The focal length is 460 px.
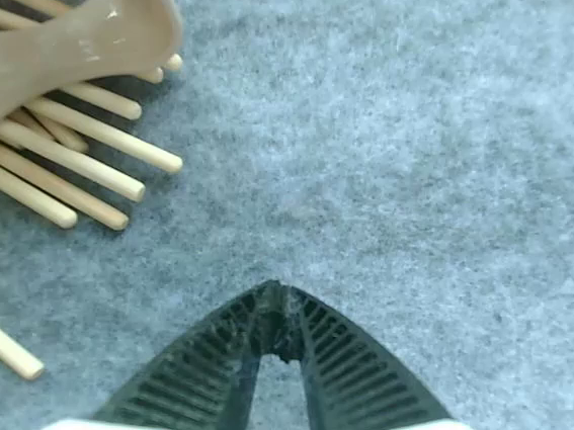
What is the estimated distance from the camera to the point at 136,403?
0.09 m

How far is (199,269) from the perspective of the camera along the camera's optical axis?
0.459 feet

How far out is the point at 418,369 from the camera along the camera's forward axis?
5.21 inches

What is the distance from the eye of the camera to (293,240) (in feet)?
0.46

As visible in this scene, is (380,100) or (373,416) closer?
(373,416)

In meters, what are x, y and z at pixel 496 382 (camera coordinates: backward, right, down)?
(-0.130, 0.060, 0.049)

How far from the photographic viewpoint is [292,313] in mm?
115

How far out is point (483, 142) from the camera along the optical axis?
0.14 m

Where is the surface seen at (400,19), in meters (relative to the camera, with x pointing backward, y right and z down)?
(-0.148, 0.037, -0.064)

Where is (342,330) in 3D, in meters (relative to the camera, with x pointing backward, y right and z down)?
(-0.107, 0.013, 0.027)

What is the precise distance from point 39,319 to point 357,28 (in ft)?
0.44

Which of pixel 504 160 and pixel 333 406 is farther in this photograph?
pixel 504 160

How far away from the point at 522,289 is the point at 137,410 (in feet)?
0.36

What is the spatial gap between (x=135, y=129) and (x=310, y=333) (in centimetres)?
8.7

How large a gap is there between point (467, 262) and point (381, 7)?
3.44 inches

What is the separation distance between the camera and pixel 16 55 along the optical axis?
142 millimetres

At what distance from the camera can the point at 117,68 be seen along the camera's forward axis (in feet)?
0.46

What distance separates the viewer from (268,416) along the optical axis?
0.438 feet

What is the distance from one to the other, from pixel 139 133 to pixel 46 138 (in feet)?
0.09

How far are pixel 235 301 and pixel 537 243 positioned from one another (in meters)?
0.09

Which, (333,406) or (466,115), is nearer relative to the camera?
(333,406)
